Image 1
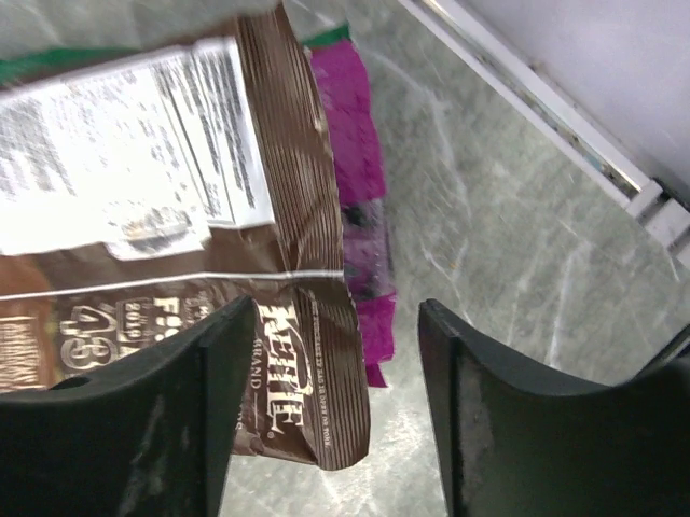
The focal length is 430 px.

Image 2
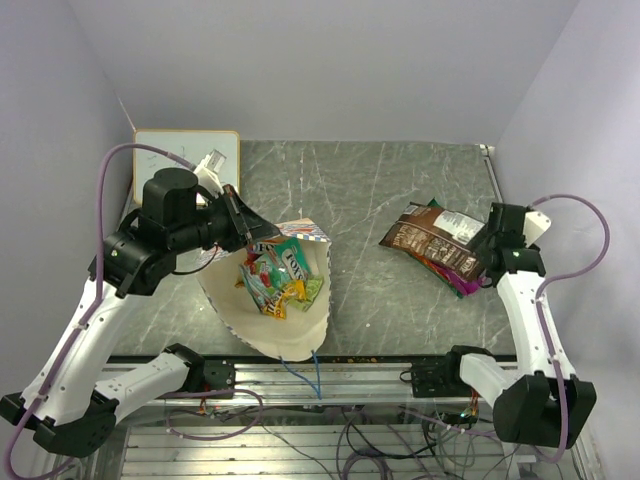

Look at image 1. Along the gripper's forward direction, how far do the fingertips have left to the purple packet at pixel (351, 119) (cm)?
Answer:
About 8.2 cm
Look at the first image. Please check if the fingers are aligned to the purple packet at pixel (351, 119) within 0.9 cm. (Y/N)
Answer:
N
